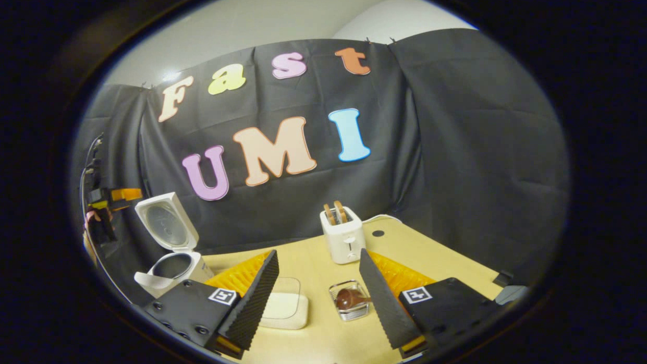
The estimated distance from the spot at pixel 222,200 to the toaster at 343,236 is 64.7 centimetres.
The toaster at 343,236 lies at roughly 50.4 centimetres from the camera.
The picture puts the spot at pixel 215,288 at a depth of 6.0 centimetres.
